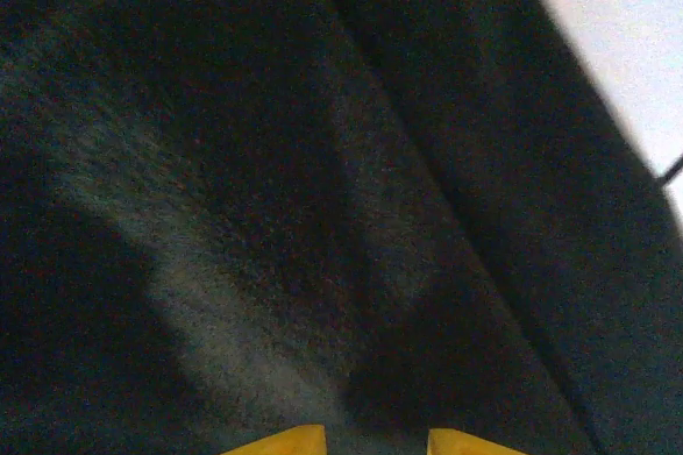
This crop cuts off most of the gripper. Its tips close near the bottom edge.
Operator: Along the tool's pointing axis, how far past the tip is the black cloth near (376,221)? (Unit: centimetres)
Robot: 4.1 cm along the approach axis.
Operator: The black cloth — how much sideways and how much up or down to line up? (Unit: centimetres)
Robot: Go 0.0 cm left and 3.5 cm up.
